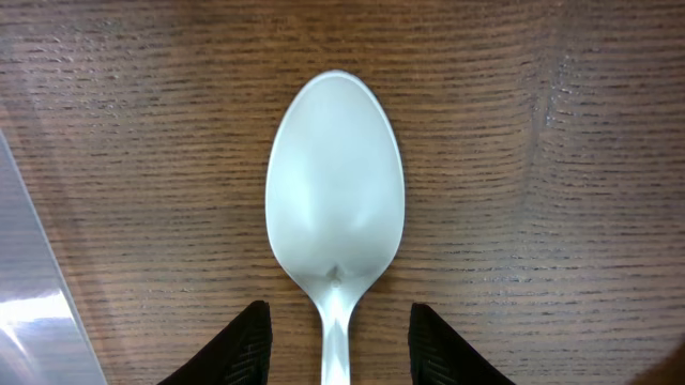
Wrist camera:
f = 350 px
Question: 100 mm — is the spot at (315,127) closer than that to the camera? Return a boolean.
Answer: True

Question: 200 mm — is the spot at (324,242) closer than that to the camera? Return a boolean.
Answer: True

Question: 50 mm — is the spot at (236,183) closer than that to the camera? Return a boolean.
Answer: False

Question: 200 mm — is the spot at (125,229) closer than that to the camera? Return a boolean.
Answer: True

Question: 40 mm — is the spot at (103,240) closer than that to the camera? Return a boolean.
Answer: False

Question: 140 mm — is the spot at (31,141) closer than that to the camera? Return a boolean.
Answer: True

